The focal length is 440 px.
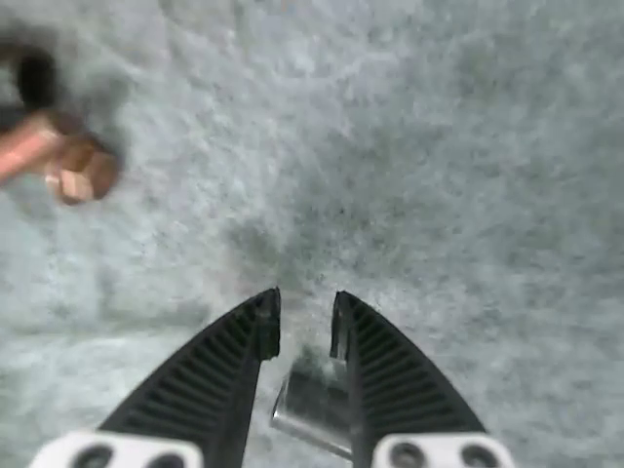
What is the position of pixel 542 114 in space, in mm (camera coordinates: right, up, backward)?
(59, 32, -118)

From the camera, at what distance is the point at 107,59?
0.125 meters

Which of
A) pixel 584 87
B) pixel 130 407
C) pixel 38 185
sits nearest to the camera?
pixel 130 407

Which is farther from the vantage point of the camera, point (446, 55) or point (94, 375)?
point (94, 375)

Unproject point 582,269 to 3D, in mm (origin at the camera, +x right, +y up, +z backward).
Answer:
(75, -10, -128)

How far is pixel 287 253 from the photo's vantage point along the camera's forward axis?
136 millimetres

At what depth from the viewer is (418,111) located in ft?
0.397

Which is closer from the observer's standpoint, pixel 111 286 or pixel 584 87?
pixel 584 87

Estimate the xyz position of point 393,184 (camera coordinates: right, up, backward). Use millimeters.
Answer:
(21, 14, -127)

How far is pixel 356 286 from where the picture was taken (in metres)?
0.136

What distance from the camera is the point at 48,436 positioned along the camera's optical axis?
0.534 ft

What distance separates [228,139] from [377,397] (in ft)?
0.267

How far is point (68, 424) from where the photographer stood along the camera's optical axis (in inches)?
6.32

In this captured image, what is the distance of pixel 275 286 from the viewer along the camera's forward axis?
0.139 metres

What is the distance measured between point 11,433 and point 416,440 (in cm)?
16.5

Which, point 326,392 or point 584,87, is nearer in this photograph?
point 584,87

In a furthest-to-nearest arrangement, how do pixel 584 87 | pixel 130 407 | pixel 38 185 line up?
1. pixel 38 185
2. pixel 584 87
3. pixel 130 407

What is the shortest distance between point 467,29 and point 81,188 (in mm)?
111

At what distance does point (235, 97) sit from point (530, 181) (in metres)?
0.086

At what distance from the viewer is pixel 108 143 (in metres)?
0.132

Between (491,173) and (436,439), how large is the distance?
0.249 feet

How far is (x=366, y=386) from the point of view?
0.093 meters

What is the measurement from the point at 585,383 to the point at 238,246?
0.115m
